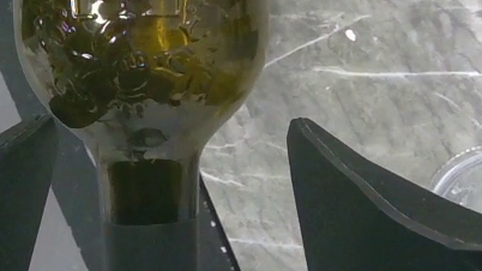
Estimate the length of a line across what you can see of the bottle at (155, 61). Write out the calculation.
Physical size ~ 6.5 cm
Edges: (22, 66), (263, 57)
Size in the image = sqrt((263 - 22)**2 + (66 - 57)**2) = 241 px
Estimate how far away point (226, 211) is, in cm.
38.2
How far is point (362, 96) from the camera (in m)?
0.344
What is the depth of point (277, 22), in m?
0.352
